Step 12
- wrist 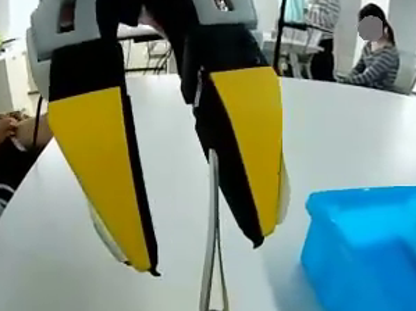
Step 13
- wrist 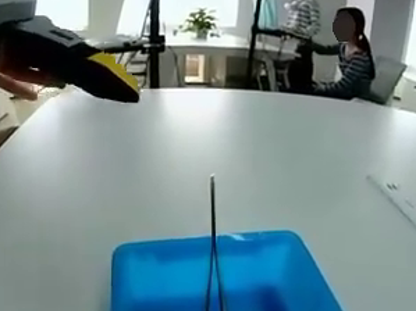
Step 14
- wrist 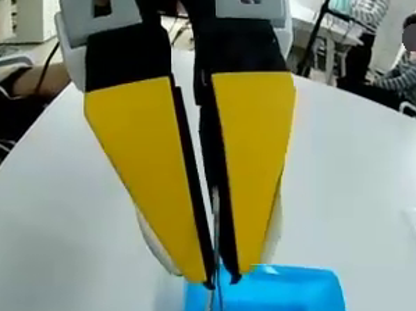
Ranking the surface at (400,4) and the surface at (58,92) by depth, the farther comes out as the surface at (400,4).
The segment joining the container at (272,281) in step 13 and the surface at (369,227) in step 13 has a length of 15.6cm.
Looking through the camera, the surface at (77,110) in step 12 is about 7.1cm away.
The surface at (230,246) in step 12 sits 20.2cm from the camera.
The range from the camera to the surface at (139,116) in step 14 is 6.3cm.
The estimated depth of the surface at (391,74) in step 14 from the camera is 174.7cm.
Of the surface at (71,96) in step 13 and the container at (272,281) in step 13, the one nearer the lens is the container at (272,281) in step 13.
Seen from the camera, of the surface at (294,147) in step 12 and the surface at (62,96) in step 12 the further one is the surface at (294,147) in step 12.
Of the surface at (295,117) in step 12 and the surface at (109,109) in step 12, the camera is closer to the surface at (109,109) in step 12.
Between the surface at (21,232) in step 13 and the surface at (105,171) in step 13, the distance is 13.4cm.
